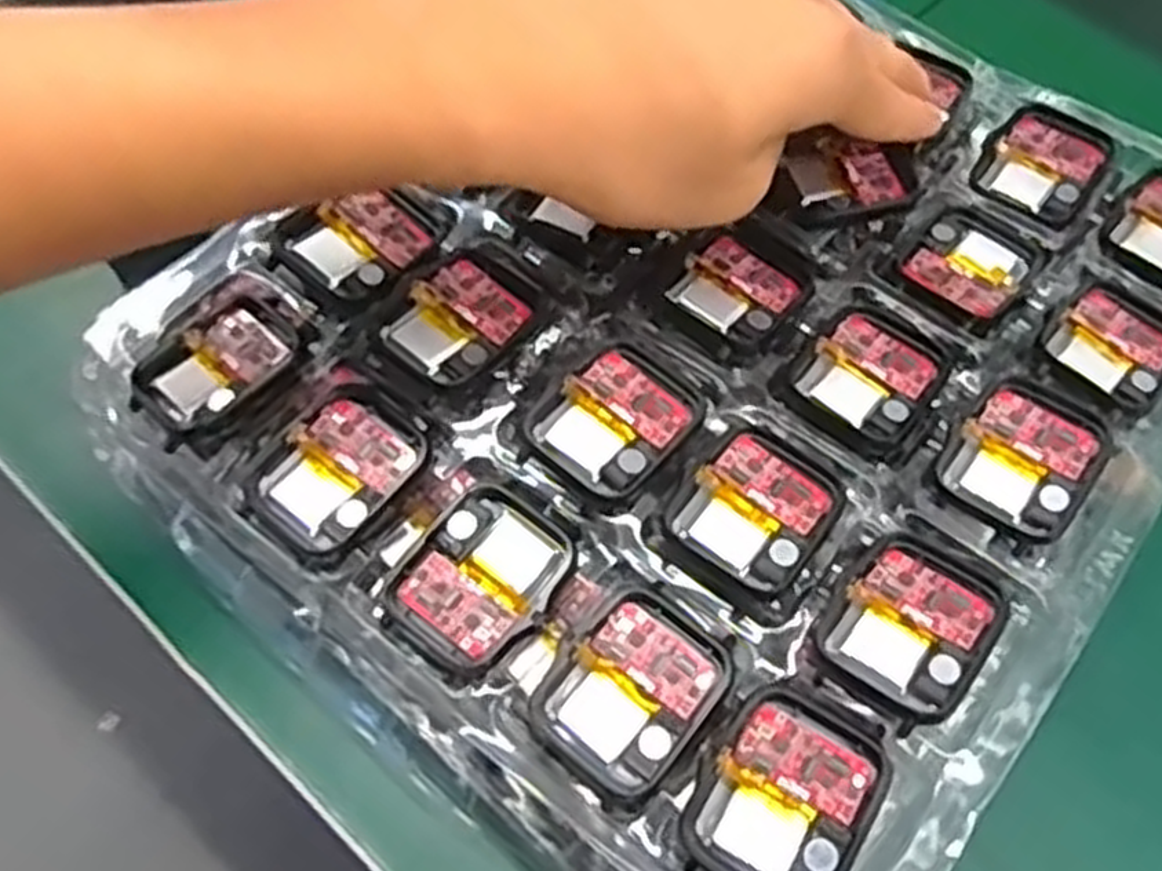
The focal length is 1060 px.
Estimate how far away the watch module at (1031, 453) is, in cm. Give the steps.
Edge pixels: (960, 428), (1084, 497)
True size ≈ 3.8 cm
Size in the image = √((1084 − 960)² + (497 − 428)²) = 142 px
Depth = focal length × true size ÷ size in the image = 1060 × 3.8 ÷ 142 = 28.4 cm
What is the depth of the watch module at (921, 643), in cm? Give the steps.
Edge pixels: (952, 561), (866, 699)
True size ≈ 3.9 cm
Size in the image = √((952 − 866)² + (699 − 561)²) = 163 px
Depth = focal length × true size ÷ size in the image = 1060 × 3.9 ÷ 163 = 25.4 cm
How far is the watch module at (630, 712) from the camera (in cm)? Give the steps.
Edge pixels: (690, 629), (575, 772)
True size ≈ 4.4 cm
Size in the image = √((690 − 575)² + (772 − 629)²) = 184 px
Depth = focal length × true size ÷ size in the image = 1060 × 4.4 ÷ 184 = 25.3 cm
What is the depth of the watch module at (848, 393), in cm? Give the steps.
Edge pixels: (800, 348), (919, 428)
True size ≈ 4.1 cm
Size in the image = √((919 − 800)² + (428 − 348)²) = 143 px
Depth = focal length × true size ÷ size in the image = 1060 × 4.1 ÷ 143 = 30.4 cm
